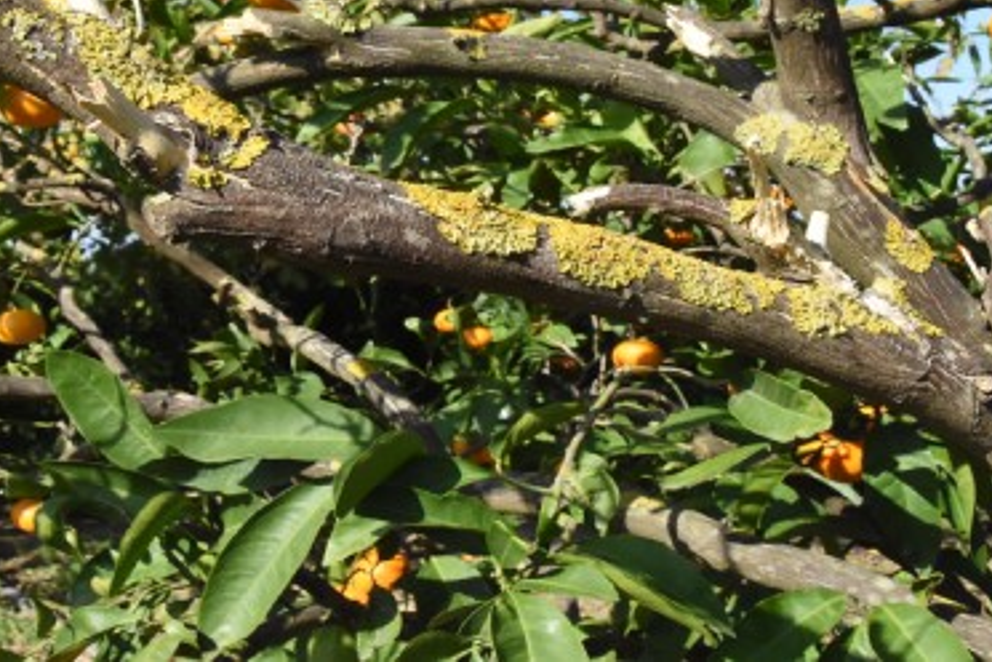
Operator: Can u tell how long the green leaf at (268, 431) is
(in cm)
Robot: ~9.5 cm
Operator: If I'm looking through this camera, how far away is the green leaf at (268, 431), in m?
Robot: ~0.979 m
